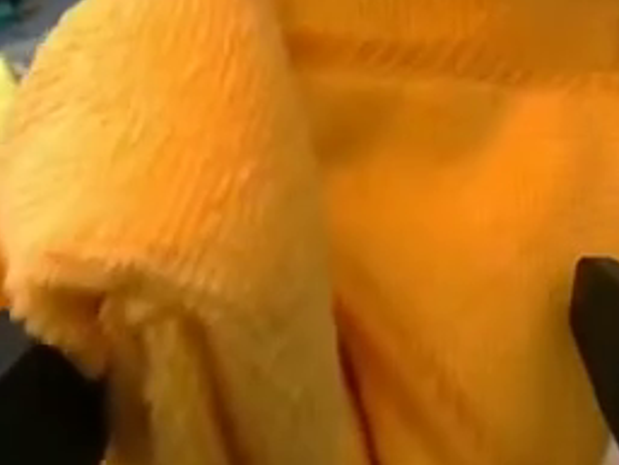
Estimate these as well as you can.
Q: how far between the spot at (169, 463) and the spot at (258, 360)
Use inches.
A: 0.6 in
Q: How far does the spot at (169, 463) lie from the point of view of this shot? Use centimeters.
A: 8.9 cm
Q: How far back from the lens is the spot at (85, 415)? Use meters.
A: 0.088 m
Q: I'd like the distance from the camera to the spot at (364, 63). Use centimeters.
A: 11.2 cm
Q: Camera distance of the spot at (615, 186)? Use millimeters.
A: 116 mm
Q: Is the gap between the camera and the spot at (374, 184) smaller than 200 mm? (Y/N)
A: Y
